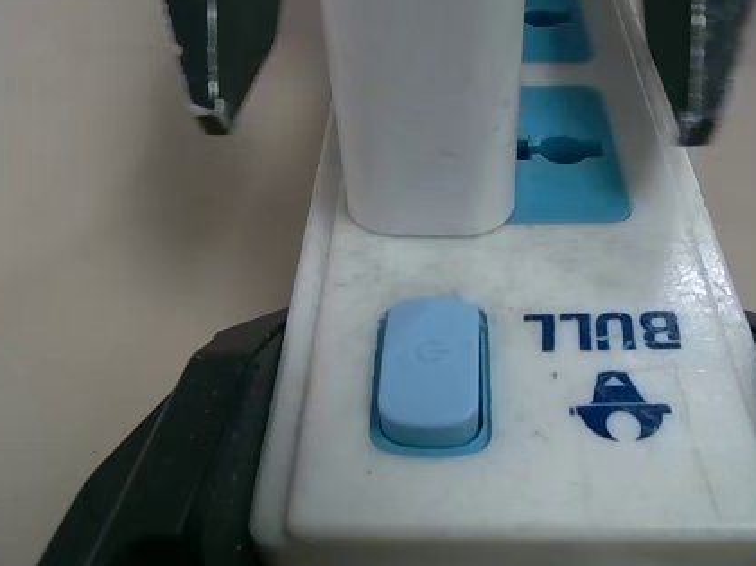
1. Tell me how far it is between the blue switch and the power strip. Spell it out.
one inch
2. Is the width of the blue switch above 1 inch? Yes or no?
no
